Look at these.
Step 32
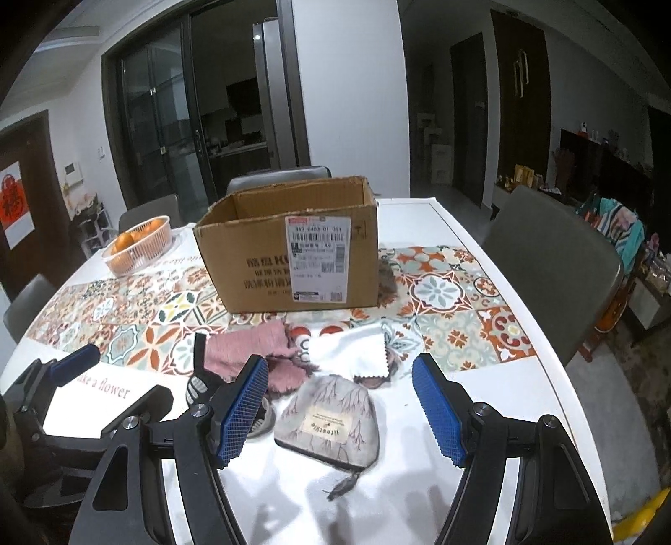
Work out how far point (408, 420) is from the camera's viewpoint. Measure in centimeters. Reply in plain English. From the lens, point (408, 420) is about 22.4 centimetres away.
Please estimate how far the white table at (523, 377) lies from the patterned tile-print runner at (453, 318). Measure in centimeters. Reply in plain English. As the crow flies, the white table at (523, 377) to the patterned tile-print runner at (453, 318) is 12.8 centimetres.
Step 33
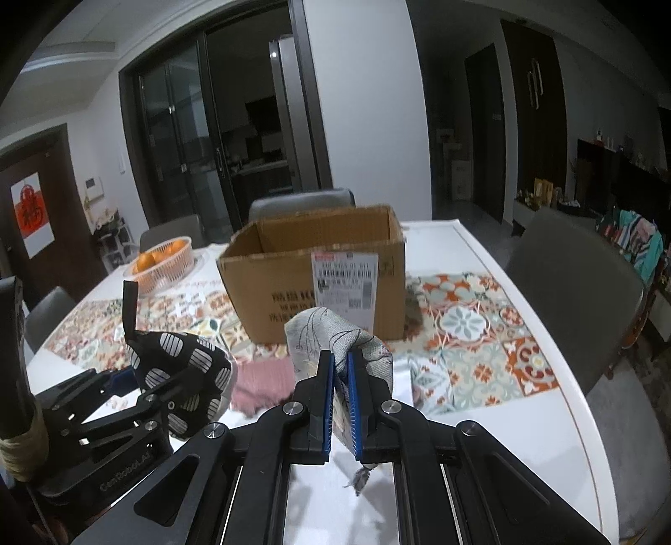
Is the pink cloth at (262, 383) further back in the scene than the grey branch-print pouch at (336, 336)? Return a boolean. True
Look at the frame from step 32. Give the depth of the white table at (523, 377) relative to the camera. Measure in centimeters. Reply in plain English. Along the camera's viewing axis, the white table at (523, 377) is 23.4 centimetres out.
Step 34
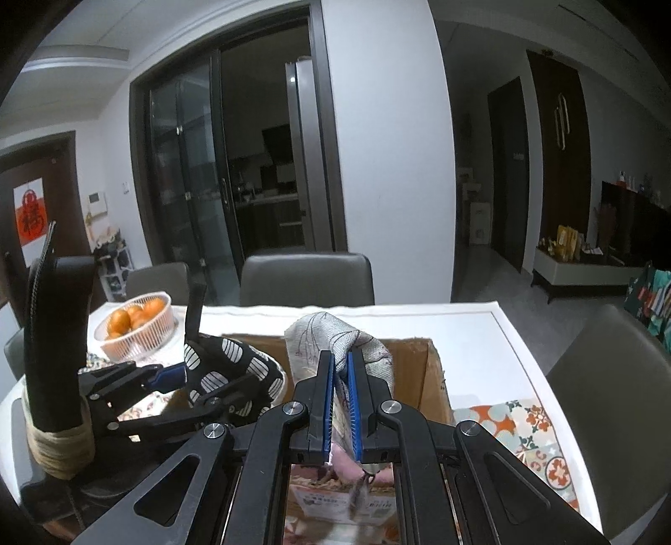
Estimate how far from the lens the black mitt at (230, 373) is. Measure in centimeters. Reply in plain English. The camera depth at the black mitt at (230, 373) is 15.4 centimetres.
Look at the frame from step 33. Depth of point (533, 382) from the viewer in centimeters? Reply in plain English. Point (533, 382) has a depth from the camera of 24.1 centimetres.
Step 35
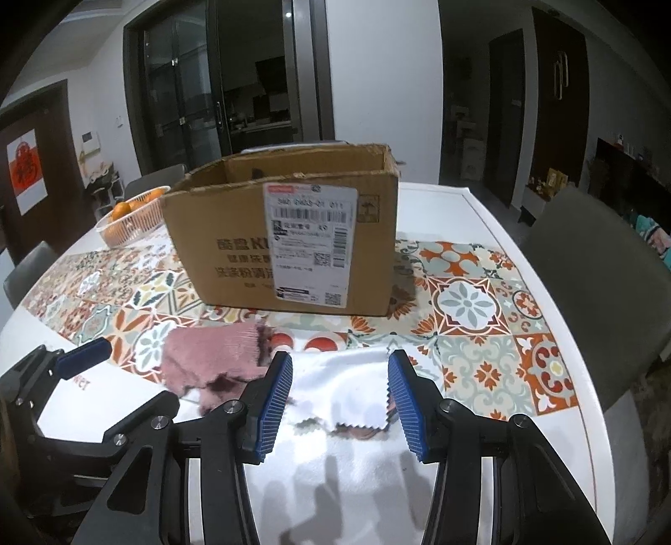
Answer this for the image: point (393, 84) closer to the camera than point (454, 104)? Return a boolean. True
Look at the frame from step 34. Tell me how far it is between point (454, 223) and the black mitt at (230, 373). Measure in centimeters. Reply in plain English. Taking depth into account, point (454, 223) and the black mitt at (230, 373) are 132.3 centimetres apart.
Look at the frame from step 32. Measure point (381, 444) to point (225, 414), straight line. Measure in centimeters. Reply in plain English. Straight-line distance, point (381, 444) to point (225, 414): 18.9 centimetres.
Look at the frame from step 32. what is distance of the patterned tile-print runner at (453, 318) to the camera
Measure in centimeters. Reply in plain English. Looking through the camera, the patterned tile-print runner at (453, 318) is about 32.6 centimetres away.
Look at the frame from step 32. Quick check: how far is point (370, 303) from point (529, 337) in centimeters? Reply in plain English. Measured in 3D, the distance from point (370, 303) to point (529, 337) is 23.2 centimetres.
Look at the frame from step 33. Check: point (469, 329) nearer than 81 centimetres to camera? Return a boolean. True
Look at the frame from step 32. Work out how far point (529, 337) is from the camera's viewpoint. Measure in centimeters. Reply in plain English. Point (529, 337) is at a depth of 27.6 centimetres.
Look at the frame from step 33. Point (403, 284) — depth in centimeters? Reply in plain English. The camera is separated from point (403, 284) by 29.3 centimetres.
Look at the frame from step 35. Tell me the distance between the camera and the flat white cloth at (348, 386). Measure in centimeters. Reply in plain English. The image puts the flat white cloth at (348, 386) at a depth of 19.3 centimetres.
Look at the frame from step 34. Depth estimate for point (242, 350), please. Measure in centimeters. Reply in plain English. Point (242, 350) has a depth from the camera of 16.6 centimetres.
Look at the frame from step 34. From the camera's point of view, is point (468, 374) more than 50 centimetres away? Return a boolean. False
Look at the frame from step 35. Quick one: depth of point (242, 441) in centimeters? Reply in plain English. Point (242, 441) has a depth from the camera of 6.4 centimetres.
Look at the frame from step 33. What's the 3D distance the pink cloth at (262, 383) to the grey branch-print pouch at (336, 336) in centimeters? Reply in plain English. In the real scene, the pink cloth at (262, 383) and the grey branch-print pouch at (336, 336) are separated by 19.0 centimetres, point to point.
